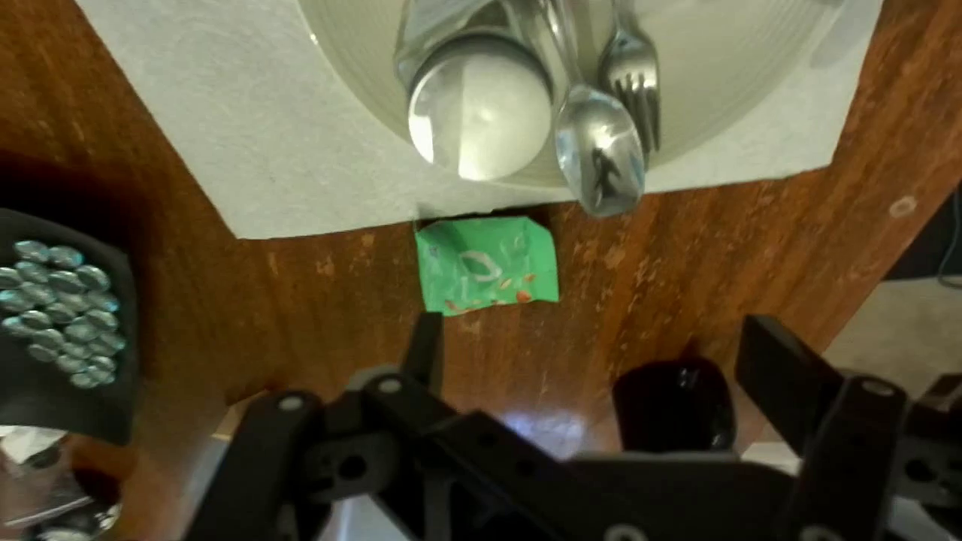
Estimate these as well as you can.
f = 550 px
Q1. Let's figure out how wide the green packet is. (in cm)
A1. 8 cm

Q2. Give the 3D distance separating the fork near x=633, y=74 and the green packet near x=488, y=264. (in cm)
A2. 14 cm

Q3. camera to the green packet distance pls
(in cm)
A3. 33 cm

